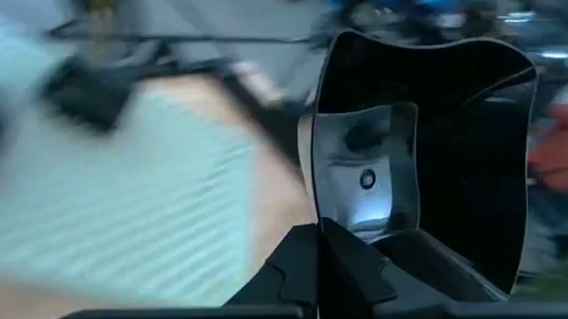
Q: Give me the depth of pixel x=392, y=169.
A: Maybe 153 mm.
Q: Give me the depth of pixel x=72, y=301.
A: Maybe 211 mm.
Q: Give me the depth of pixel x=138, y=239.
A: Maybe 256 mm.
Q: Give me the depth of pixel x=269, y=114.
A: Maybe 758 mm.
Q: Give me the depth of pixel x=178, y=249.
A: Maybe 271 mm.
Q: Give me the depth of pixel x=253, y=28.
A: Maybe 3385 mm.
